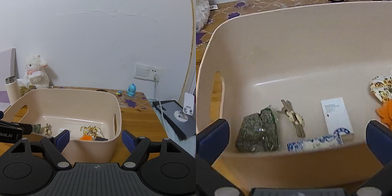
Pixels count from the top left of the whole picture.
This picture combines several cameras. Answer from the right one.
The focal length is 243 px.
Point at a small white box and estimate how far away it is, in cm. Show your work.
Pixel: (335, 114)
Endpoints: (324, 120), (348, 114)
Apparent span = √((348 - 324)² + (120 - 114)²) = 25 px
Actual span ≈ 3.2 cm
Depth = focal length · actual span / apparent span = 243 · 3.2 / 25 = 31.1 cm
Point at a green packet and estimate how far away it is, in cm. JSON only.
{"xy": [259, 130], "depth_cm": 28.2}
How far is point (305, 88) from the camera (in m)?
0.358
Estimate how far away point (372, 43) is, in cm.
35.7
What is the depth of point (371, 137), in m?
0.130
